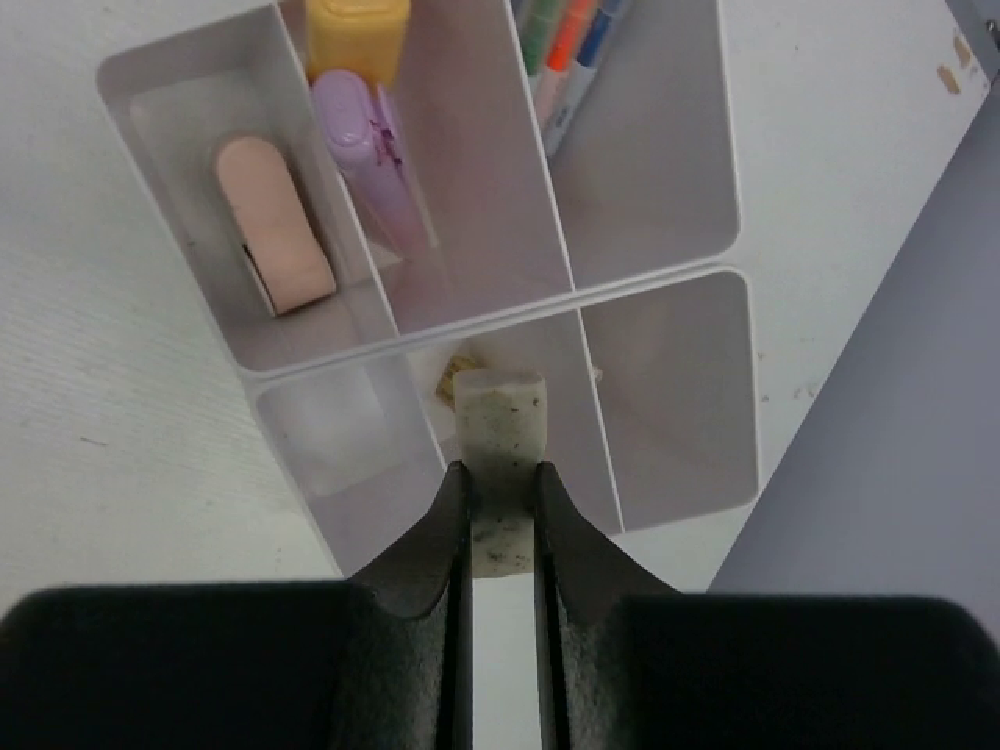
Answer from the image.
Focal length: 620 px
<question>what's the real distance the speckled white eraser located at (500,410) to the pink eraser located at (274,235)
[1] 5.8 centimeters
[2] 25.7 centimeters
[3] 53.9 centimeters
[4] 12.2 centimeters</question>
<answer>[4] 12.2 centimeters</answer>
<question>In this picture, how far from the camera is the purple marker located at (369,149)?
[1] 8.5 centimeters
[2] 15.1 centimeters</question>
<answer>[2] 15.1 centimeters</answer>
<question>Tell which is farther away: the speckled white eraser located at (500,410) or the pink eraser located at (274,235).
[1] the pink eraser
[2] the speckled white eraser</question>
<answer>[1] the pink eraser</answer>
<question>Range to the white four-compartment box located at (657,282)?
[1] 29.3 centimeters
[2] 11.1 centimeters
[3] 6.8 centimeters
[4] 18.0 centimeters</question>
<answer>[4] 18.0 centimeters</answer>
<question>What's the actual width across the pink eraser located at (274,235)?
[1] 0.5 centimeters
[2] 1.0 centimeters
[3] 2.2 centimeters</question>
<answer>[3] 2.2 centimeters</answer>
